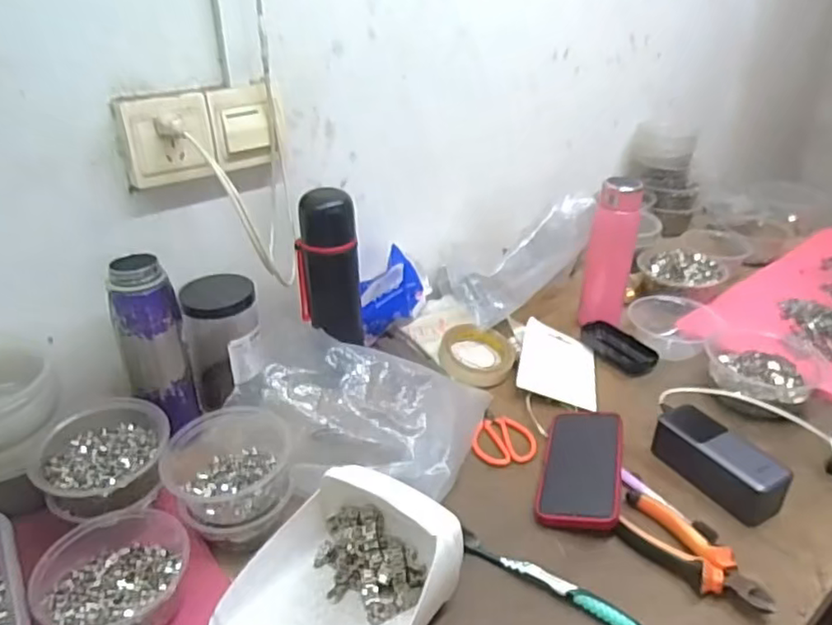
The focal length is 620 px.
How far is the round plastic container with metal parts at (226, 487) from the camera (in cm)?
59.8
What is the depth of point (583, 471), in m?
0.654
